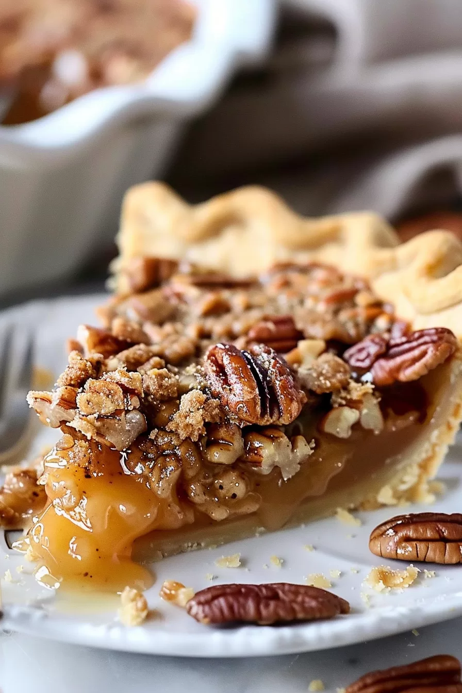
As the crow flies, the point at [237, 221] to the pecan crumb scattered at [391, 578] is 0.142 m.
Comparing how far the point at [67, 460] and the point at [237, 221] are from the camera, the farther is the point at [237, 221].
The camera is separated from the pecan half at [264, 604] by 0.238 m.
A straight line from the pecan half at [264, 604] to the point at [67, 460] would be 0.054 m long.
